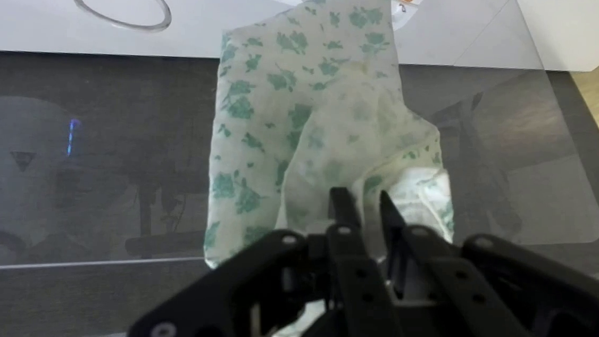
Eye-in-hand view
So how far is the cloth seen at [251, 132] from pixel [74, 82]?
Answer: About 52.0 centimetres
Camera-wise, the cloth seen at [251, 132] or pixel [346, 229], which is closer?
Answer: Pixel [346, 229]
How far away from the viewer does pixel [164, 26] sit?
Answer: About 56.1 centimetres
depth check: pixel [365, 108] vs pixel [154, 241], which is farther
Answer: Pixel [154, 241]
